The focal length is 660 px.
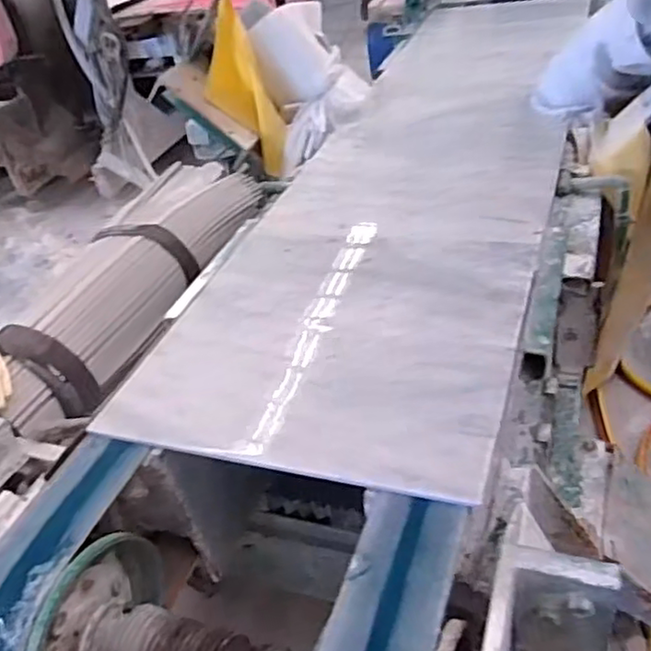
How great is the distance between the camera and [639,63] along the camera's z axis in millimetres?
1525

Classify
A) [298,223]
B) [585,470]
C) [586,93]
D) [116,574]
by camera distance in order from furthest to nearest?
[586,93] → [298,223] → [585,470] → [116,574]

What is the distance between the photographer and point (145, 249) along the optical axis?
1.506 m

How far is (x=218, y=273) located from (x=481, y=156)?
0.706m

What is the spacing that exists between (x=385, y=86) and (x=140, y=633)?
182.5 cm

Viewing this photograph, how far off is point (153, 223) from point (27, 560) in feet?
2.962

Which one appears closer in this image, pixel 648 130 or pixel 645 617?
pixel 645 617

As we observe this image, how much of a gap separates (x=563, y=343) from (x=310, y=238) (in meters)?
0.605

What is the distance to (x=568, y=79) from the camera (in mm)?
1680

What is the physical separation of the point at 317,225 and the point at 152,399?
56.5 centimetres

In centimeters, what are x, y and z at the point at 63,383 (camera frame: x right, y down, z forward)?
(-54.4, 12.0, 135.4)

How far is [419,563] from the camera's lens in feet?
2.486

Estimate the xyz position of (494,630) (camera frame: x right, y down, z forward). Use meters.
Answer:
(0.185, 0.334, 0.714)

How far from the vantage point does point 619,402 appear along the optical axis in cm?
201.0

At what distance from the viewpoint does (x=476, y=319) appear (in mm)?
1067

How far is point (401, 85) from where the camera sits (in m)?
2.141

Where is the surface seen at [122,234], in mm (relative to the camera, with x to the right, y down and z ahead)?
(-495, -222, 1607)

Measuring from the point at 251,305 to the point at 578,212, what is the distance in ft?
2.519

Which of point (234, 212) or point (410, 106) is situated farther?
point (410, 106)

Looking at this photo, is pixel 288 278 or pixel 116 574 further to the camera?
pixel 288 278

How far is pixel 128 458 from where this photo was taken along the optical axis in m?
0.984

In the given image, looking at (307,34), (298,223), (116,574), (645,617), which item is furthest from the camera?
(307,34)

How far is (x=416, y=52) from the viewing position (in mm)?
2351
